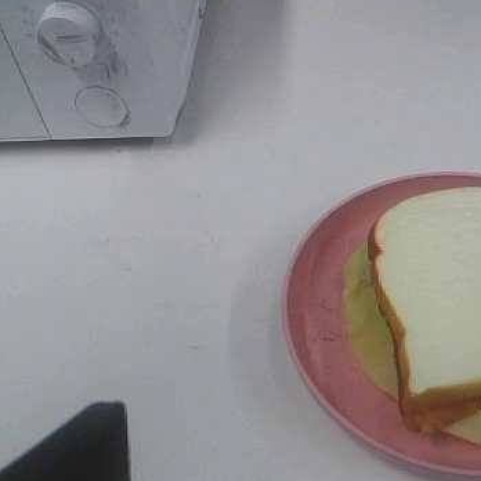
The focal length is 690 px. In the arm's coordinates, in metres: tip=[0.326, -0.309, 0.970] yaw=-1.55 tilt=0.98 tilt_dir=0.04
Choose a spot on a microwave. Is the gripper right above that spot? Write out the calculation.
Microwave: at (42, 49)
Spot straight below the gripper: below the image
Gap right in the image ≈ -0.189 m
Gap up in the image ≈ 0.342 m
Image right, in the arm's axes = (cos(yaw), sin(yaw)) = (cos(-1.55), sin(-1.55)) = (0.021, -1.000)
Image up, in the arm's axes = (-sin(yaw), cos(yaw)) = (1.000, 0.021)
Move = gap right × image right + gap up × image up = -0.189 × (0.021, -1.000) + 0.342 × (1.000, 0.021) = (0.338, 0.196) m
Target = tip + move = (0.326, -0.309) + (0.338, 0.196) = (0.664, -0.113) m
Distance to move = √(0.338² + 0.196²) = 0.391 m
Lined up (within 0.02 m)? 0.391 ≥ 0.02, so no
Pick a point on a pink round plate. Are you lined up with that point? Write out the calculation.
Pink round plate: at (318, 340)
Spot straight below the gripper: below the image
Gap right in the image ≈ -0.008 m
Gap up in the image ≈ 0.160 m
Image right, in the arm's axes = (cos(yaw), sin(yaw)) = (cos(-1.55), sin(-1.55)) = (0.021, -1.000)
Image up, in the arm's axes = (-sin(yaw), cos(yaw)) = (1.000, 0.021)
Move = gap right × image right + gap up × image up = -0.008 × (0.021, -1.000) + 0.160 × (1.000, 0.021) = (0.160, 0.011) m
Target = tip + move = (0.326, -0.309) + (0.160, 0.011) = (0.486, -0.298) m
Distance to move = √(0.160² + 0.011²) = 0.160 m
Lined up (within 0.02 m)? 0.160 ≥ 0.02, so no
